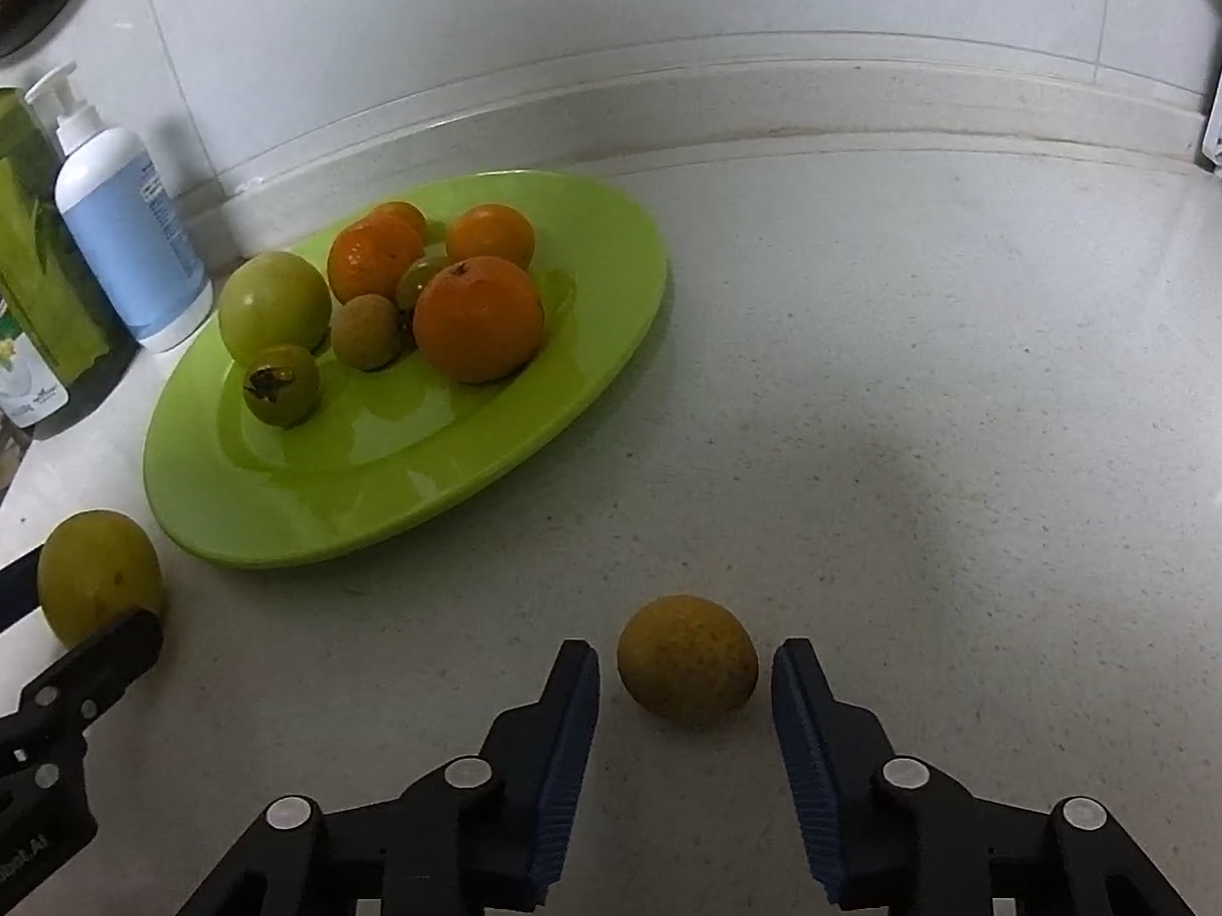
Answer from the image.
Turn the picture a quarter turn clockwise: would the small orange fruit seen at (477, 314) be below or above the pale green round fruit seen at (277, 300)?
Below
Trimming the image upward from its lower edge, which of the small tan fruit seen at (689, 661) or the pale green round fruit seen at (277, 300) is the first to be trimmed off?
The small tan fruit
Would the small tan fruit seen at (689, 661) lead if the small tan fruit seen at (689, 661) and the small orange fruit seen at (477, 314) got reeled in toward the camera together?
Yes
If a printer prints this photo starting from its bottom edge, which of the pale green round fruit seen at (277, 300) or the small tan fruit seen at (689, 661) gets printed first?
The small tan fruit
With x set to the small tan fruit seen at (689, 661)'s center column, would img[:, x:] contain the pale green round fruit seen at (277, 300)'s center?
No
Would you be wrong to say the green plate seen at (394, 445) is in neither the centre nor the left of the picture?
Yes
